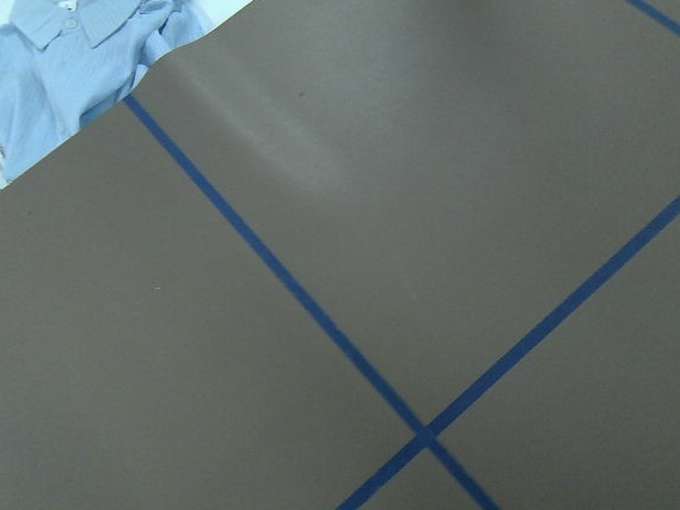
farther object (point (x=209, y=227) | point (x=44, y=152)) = Point (x=44, y=152).
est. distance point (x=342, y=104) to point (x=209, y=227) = 15.7 centimetres.
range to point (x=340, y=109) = 48.7 centimetres.
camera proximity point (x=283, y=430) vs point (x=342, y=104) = Point (x=283, y=430).
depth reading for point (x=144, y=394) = 42.8 centimetres.
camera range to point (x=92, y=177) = 49.3 centimetres.
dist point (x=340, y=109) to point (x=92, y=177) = 22.8 centimetres.
